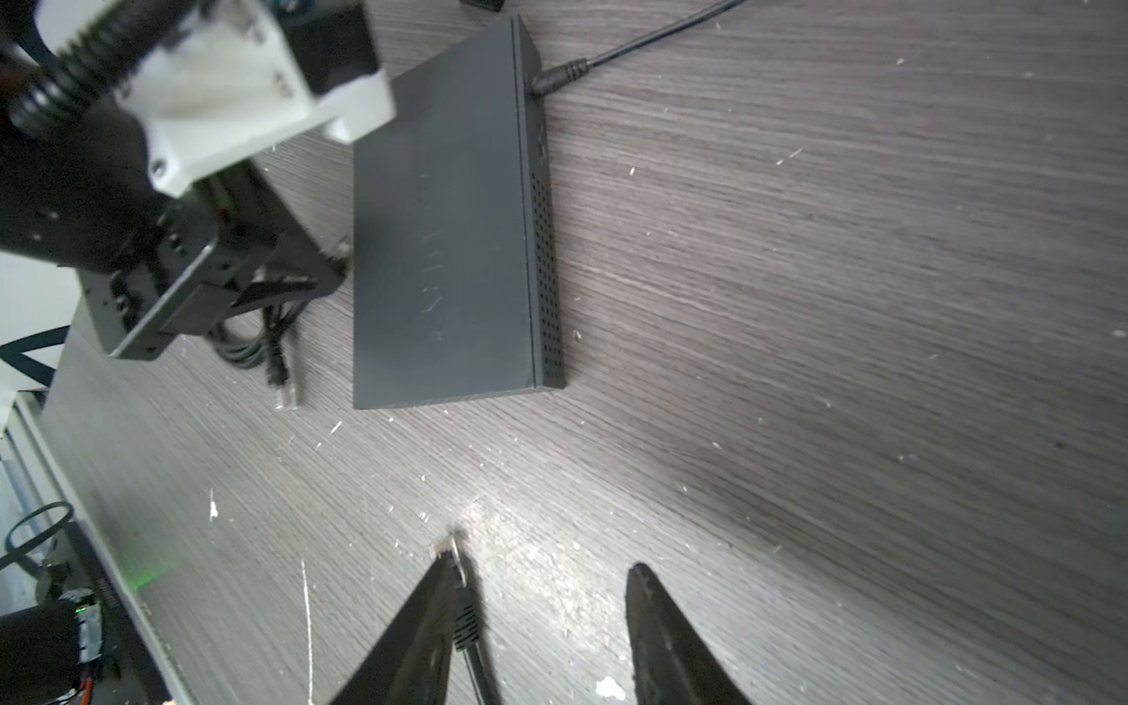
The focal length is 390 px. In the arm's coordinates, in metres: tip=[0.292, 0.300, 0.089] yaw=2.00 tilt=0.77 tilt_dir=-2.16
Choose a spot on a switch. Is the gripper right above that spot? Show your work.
Switch: pixel (452, 226)
Spot straight below the gripper: (619, 518)
Error right in the picture ≈ -0.064 m
Error up in the picture ≈ 0.118 m
Picture right, in the arm's axes = (cos(yaw), sin(yaw)) = (cos(2.00), sin(2.00)) = (-0.416, 0.909)
Picture up, in the arm's axes = (-sin(yaw), cos(yaw)) = (-0.909, -0.416)
Move = error right × picture right + error up × picture up = -0.064 × (-0.416, 0.909) + 0.118 × (-0.909, -0.416) = (-0.081, -0.107) m
New position = tip + move = (0.292, 0.300) + (-0.081, -0.107) = (0.211, 0.193) m
Length of the move = √((-0.081)² + (-0.107)²) = 0.134 m
Lined up (within 0.02 m)? 0.134 ≥ 0.02, so no
